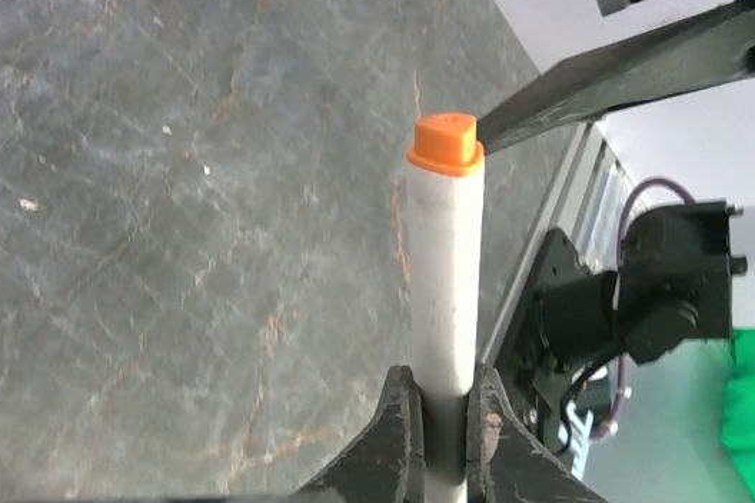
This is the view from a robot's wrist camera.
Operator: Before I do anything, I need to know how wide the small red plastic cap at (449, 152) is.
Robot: 1.1 cm
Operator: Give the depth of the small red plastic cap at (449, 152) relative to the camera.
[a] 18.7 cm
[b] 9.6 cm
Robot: b
